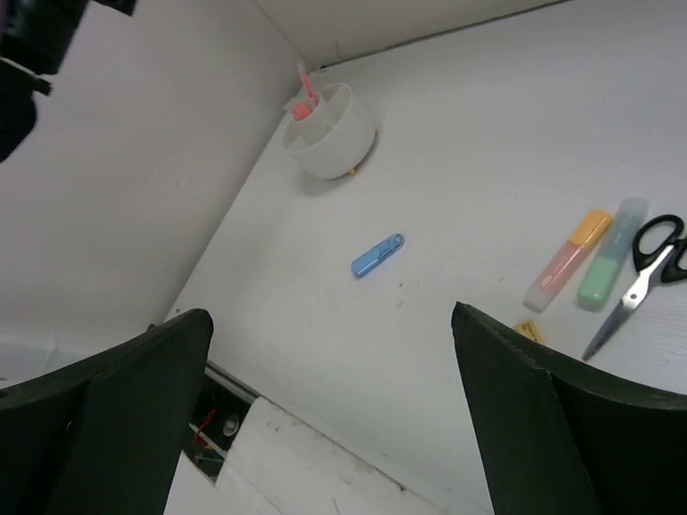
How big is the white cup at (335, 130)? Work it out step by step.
Physical span ≈ 14.1 cm
Edge pixels: (301, 165), (363, 104)
Span in the image = √((363 - 301)² + (165 - 104)²) = 87 px
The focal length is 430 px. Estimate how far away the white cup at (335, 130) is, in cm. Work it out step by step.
Distance = focal length × physical span / span in the image = 430 × 14.1 / 87 = 69.7 cm
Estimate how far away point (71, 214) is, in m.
0.754
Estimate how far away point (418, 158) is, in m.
0.647
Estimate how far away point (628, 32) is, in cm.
52.7
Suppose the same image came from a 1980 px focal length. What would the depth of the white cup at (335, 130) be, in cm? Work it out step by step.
Distance = focal length × physical span / span in the image = 1980 × 14.1 / 87 = 320.9 cm
